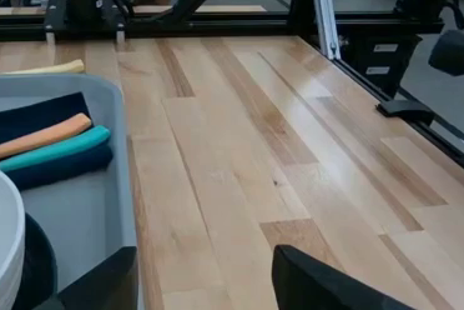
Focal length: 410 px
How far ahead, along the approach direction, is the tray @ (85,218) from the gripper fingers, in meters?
0.197 meters
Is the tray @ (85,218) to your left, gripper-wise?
yes
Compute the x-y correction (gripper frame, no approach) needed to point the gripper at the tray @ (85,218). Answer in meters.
left: 0.080 meters; down: 0.070 meters
